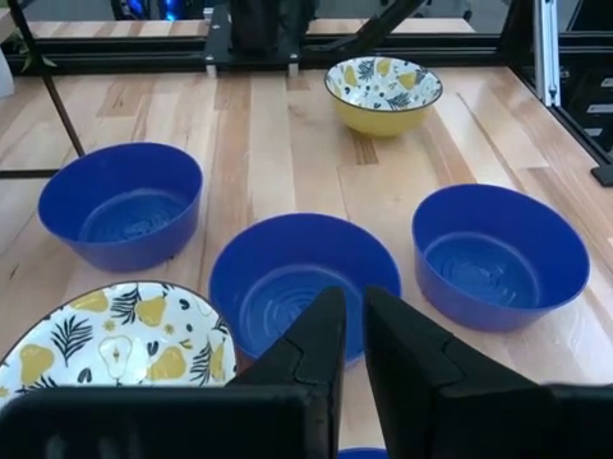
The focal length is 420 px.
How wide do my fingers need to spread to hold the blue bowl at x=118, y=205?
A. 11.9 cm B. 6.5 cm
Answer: A
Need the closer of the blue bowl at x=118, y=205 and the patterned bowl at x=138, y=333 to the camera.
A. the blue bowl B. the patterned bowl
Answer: B
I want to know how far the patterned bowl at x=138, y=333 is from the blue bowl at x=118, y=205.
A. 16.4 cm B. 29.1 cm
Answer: A
